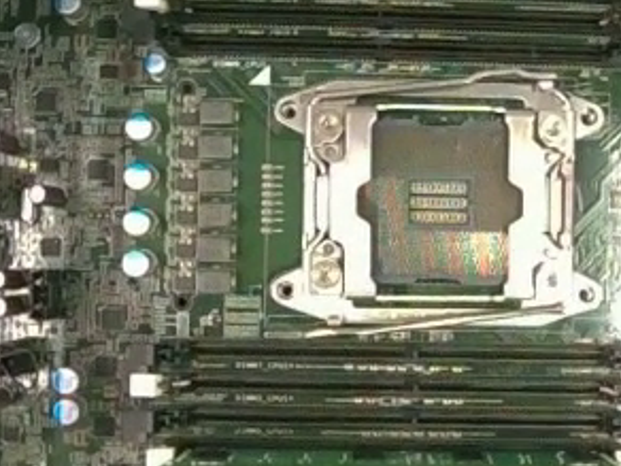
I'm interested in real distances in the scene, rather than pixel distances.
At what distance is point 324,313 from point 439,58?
0.089 m

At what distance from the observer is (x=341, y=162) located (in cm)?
26.2

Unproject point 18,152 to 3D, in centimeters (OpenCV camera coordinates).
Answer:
(-9.2, -2.5, 27.5)

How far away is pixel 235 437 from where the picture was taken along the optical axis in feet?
0.871

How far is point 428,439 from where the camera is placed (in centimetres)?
26.1

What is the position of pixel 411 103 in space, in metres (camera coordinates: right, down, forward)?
(0.032, -0.041, 0.265)

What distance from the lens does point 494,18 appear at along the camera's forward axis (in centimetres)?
26.4

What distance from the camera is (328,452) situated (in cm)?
26.4

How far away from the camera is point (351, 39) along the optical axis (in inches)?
10.55

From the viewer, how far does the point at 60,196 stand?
27.1cm

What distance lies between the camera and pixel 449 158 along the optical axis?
263 millimetres

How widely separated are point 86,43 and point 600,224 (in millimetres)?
174

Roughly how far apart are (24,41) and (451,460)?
0.189 meters

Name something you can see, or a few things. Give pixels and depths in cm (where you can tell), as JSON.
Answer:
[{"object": "empty processor socket", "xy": [434, 205], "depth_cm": 26.3}, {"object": "ram", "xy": [394, 458]}]

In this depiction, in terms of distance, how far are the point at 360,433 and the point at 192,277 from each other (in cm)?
7.2
